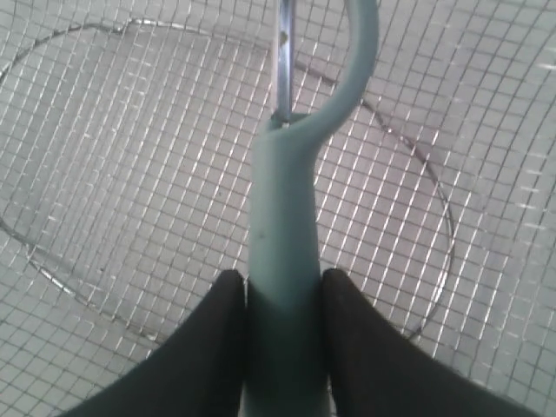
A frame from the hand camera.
Query: distance camera the spot at pixel (211, 261)
(in inches) Digits only.
Result: 7.1
Query: How far does the spot at pixel (25, 301) lie from the point of view of this shot (inches)? Digits only.
Result: 7.3
Query: Could you estimate how far the spot at pixel (135, 35) is from the camera (inches)? Digits only.
Result: 7.6
Query: From this vantage point, how far off is the spot at pixel (14, 270) (inches)? Digits only.
Result: 7.4
Query: What depth does the camera see the spot at pixel (433, 254) at (inches)? Digits only.
Result: 6.7
Query: Camera-to-spot at pixel (156, 150) range (inches)? Digits only.
Result: 7.4
